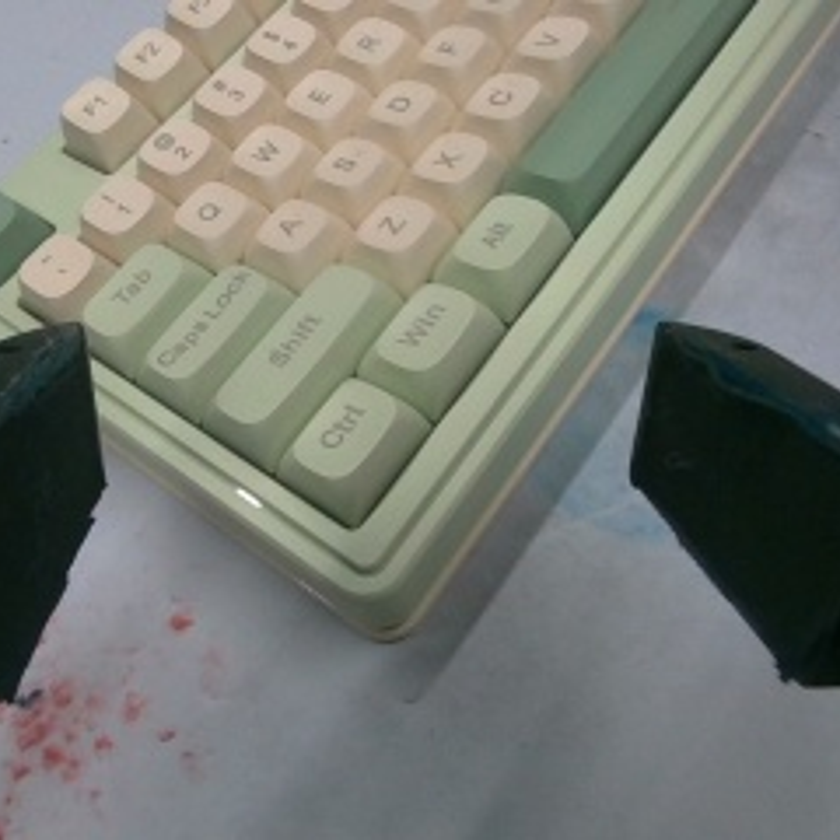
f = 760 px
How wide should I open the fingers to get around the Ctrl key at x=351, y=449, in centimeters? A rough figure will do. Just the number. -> 2
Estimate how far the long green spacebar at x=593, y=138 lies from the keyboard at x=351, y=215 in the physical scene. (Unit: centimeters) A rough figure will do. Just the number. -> 5
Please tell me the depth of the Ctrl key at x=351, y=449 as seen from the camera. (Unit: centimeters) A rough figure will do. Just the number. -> 13
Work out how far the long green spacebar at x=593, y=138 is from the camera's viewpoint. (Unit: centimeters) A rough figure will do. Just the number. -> 14
